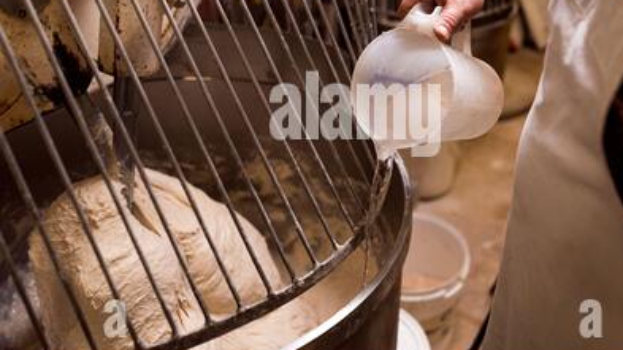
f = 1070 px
Taking its longest dimension, the white plastic bucket at (435, 271) measures about 0.3 m.
In this photo, of the white plastic bucket at (435, 271) and the clear plastic pitcher, the more distant one is the white plastic bucket.
